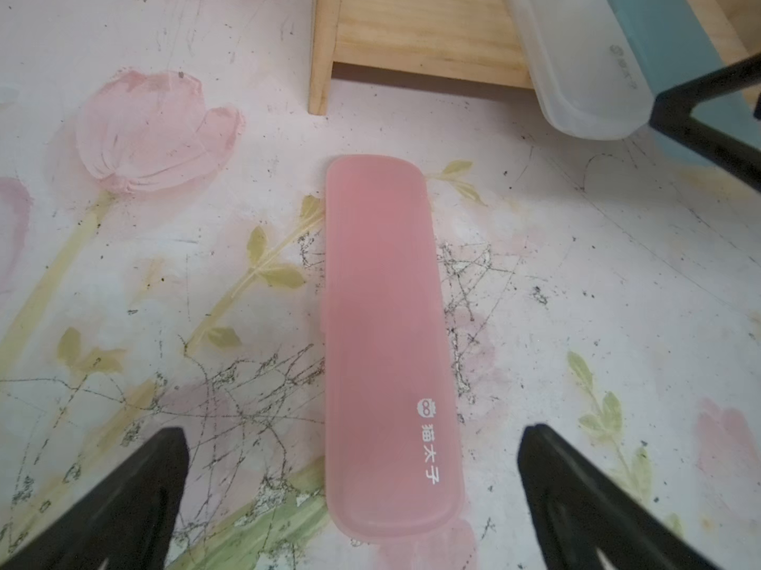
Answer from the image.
[INFO] sideways alignment to the pink pencil case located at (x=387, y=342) (cm; count right as positive): 2
